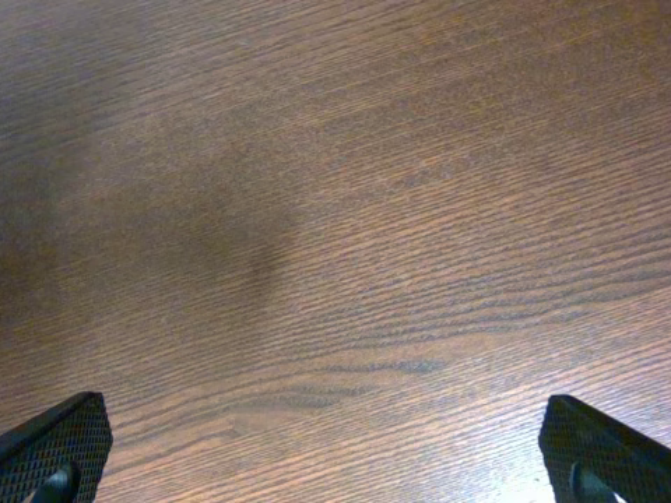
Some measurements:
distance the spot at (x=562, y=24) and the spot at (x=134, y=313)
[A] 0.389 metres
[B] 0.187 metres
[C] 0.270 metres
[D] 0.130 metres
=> [C]
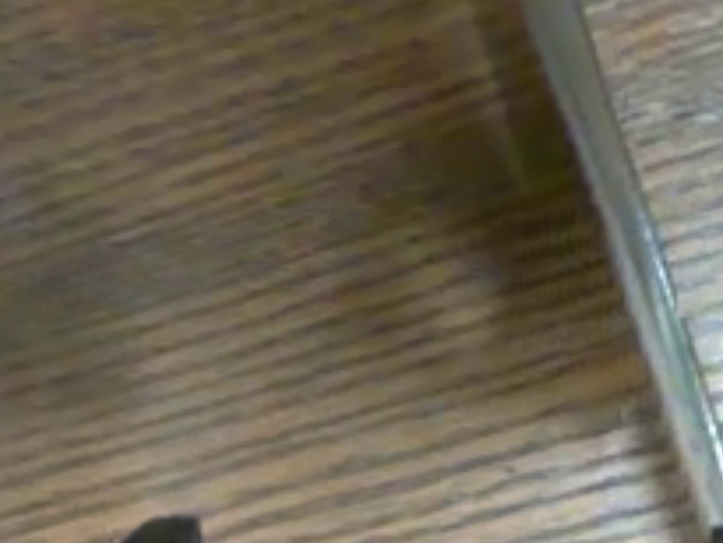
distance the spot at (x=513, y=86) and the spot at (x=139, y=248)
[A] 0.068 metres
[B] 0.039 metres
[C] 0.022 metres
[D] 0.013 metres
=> [B]
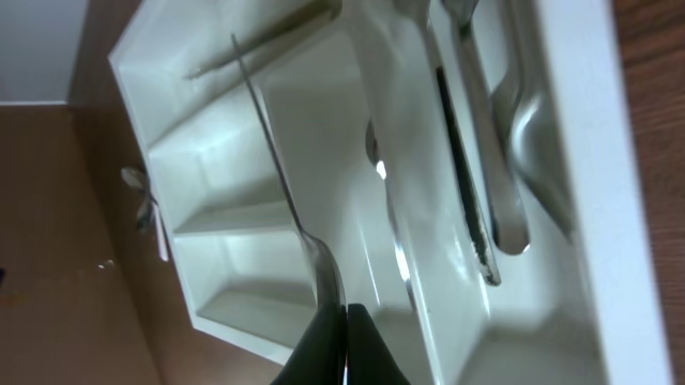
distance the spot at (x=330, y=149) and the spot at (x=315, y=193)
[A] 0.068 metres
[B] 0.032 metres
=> [B]
